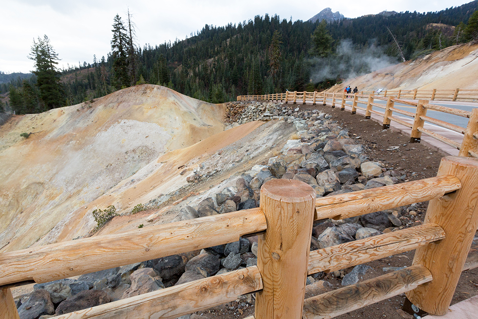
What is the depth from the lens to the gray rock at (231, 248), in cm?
372.3
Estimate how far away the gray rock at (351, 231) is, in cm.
372.1
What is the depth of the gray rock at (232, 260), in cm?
359.0
